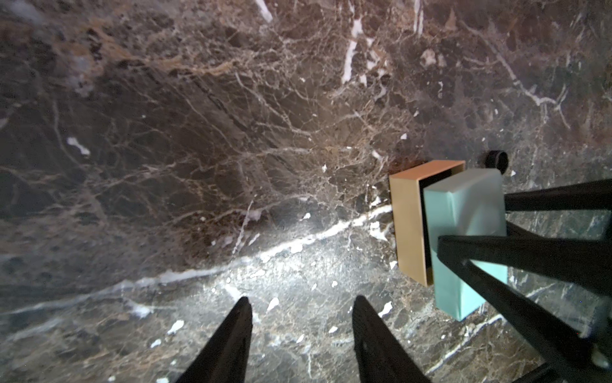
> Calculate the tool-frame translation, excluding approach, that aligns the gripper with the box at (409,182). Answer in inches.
right: 2.9 inches; up: 0.9 inches
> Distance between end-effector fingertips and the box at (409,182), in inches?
4.1 inches
